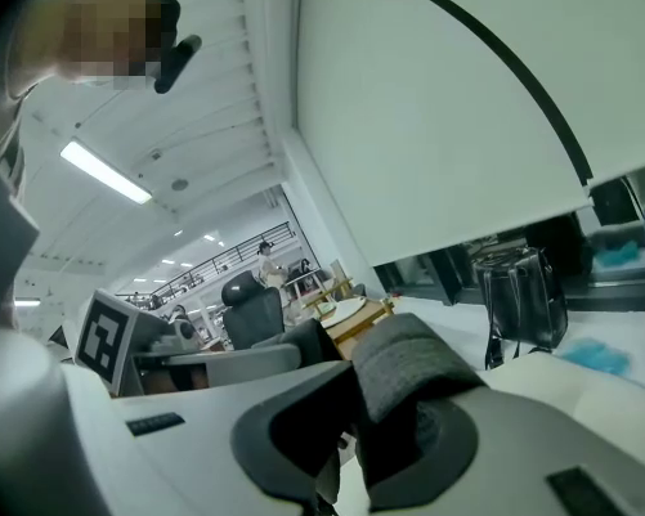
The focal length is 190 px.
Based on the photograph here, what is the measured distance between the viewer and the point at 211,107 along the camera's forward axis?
5.260 ft

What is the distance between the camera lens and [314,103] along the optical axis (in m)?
1.31

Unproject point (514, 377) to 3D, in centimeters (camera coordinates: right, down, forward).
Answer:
(44.4, 28.9, 27.8)

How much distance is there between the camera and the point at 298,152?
1978 mm

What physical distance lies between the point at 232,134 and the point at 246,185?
96.9 cm

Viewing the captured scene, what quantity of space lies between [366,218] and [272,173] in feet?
7.34

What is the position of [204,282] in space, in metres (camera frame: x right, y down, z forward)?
(-3.328, 0.650, 5.169)

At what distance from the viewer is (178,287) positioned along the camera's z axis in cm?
526.4

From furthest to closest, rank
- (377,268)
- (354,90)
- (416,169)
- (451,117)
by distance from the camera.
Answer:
(377,268) > (354,90) > (416,169) > (451,117)

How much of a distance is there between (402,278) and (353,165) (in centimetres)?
118.1

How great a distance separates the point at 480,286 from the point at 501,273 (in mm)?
120

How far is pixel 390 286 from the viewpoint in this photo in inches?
71.86

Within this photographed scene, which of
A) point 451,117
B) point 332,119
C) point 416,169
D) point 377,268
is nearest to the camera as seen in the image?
point 451,117

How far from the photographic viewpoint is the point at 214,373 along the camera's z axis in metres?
0.12

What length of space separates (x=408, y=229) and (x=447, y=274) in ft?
1.13

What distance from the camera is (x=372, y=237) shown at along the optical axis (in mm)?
1460

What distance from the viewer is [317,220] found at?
6.860ft

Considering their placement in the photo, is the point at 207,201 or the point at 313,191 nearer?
the point at 313,191

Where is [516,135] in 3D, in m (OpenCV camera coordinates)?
(0.460, -0.316, 0.289)

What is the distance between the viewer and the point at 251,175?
297.2cm

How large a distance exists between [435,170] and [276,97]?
5.727 ft

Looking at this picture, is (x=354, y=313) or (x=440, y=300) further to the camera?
(x=440, y=300)
